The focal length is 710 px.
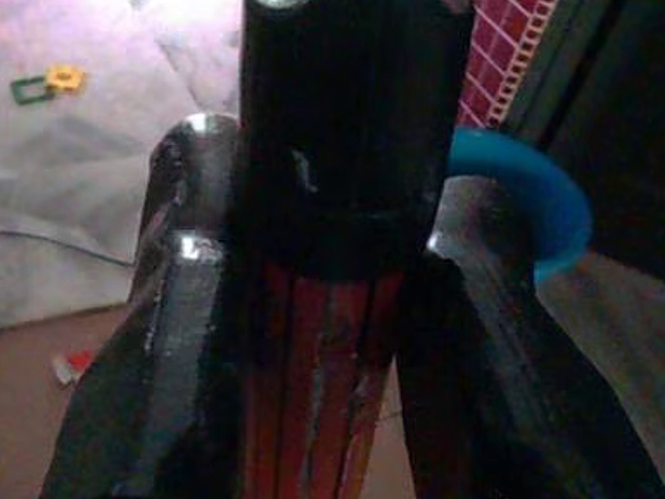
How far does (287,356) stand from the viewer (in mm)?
88

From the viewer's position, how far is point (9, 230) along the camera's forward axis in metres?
1.061

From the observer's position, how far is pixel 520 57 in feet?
3.328

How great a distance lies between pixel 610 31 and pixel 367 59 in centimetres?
105.1

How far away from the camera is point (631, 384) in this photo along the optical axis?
108.2 cm

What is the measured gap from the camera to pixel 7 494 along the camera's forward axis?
0.821m

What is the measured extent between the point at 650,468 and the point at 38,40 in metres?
1.531

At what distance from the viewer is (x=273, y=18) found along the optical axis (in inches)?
2.49

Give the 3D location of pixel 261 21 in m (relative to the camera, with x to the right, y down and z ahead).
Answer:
(-0.007, -0.021, 0.064)

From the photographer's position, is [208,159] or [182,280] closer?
[182,280]

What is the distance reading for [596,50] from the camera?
1027mm

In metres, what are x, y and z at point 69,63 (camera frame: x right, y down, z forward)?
(-0.528, -0.375, 1.353)

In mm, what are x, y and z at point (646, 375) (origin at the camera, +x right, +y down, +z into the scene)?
(460, 183, 1096)

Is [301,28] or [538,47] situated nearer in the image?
[301,28]

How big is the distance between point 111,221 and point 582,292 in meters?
0.770

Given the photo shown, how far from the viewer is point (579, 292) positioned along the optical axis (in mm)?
1184

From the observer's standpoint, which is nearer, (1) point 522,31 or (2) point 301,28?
(2) point 301,28

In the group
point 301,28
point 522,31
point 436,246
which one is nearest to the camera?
point 301,28

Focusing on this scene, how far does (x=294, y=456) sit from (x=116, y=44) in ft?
4.806

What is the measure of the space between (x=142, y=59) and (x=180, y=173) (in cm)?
140.9

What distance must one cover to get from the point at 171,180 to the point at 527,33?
0.983 meters

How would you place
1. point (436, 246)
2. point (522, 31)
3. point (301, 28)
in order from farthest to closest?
point (522, 31) > point (436, 246) > point (301, 28)

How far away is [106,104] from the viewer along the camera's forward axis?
1.290m
